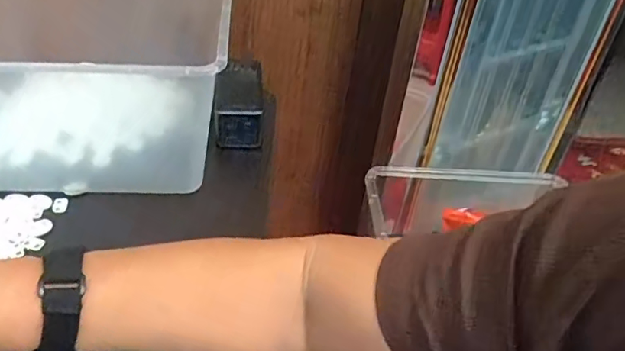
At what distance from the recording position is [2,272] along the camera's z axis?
0.293 metres

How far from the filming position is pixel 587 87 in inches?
40.72

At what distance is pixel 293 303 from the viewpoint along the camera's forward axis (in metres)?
0.329

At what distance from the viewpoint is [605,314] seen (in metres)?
0.202

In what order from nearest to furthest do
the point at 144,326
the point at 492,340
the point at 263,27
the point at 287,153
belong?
the point at 492,340
the point at 144,326
the point at 263,27
the point at 287,153

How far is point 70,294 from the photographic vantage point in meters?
0.289

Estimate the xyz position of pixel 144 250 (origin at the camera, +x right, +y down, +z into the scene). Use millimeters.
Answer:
(-116, 52, 337)

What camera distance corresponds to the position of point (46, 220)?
0.437 meters

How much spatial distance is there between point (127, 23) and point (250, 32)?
0.176 m

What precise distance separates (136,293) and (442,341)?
17.9cm

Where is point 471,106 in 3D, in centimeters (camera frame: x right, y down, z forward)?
(26.6, -11.8, 88.4)

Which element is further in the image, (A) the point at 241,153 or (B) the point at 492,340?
(A) the point at 241,153

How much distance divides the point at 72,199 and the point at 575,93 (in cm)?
92.5

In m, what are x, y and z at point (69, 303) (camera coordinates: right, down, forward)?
(-0.143, 0.076, 0.286)

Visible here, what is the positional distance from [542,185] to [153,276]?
0.723 m

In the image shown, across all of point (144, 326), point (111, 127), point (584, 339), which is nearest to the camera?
point (584, 339)

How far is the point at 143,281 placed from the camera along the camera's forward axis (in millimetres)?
312

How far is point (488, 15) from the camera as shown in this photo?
0.746m

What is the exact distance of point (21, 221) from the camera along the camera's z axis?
17.01 inches

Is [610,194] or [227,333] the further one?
[227,333]

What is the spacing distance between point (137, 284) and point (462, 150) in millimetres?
753

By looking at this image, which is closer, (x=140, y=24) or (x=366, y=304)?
(x=366, y=304)

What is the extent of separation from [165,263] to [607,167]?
88.33 inches
